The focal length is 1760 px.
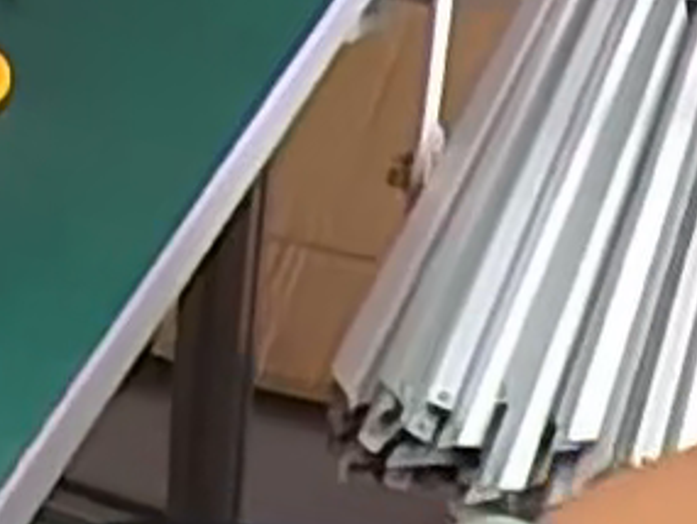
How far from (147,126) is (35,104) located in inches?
1.38

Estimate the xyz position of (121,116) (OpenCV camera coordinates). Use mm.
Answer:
(-68, -44, 525)

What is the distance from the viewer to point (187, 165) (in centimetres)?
53.1

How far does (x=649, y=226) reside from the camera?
2.744 ft

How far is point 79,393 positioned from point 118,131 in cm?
14.5

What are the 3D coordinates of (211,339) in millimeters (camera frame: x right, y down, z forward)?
(-88, 50, 1133)

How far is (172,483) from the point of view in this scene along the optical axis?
1140 millimetres

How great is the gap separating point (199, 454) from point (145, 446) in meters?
0.039

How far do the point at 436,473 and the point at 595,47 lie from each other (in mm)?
281

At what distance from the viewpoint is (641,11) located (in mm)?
830

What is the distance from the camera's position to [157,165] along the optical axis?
1.732ft

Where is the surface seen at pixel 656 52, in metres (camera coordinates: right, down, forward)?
(0.144, -0.098, 0.823)

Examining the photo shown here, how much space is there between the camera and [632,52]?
81.9cm

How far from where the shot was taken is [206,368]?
113.6cm

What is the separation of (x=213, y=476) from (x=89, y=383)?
76.9 centimetres

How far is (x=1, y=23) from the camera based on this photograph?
1.666 ft

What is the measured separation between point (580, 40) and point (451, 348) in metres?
0.157

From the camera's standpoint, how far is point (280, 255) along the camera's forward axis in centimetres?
148.4
